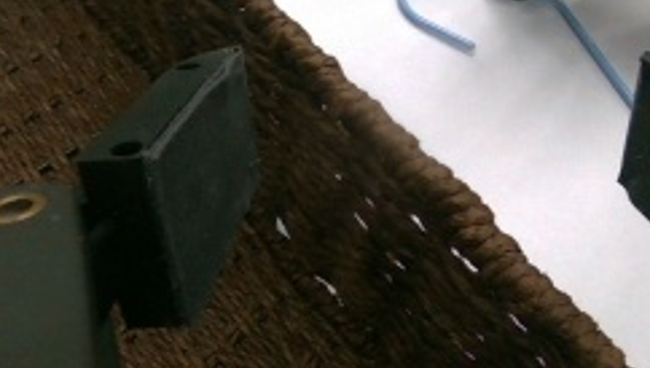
[INFO] dist the wicker basket at (404, 267) to the spot at (404, 224): 1.9 cm.
[INFO] sensor-to-wicker basket at (404, 267) distance: 15.4 cm.
[INFO] far object the spot at (98, 208) vs the spot at (594, 71): The spot at (594, 71).
[INFO] farther item, the spot at (130, 350) vs the spot at (14, 52): The spot at (14, 52).
[INFO] direct distance the spot at (361, 122)–the spot at (594, 71): 23.3 cm.
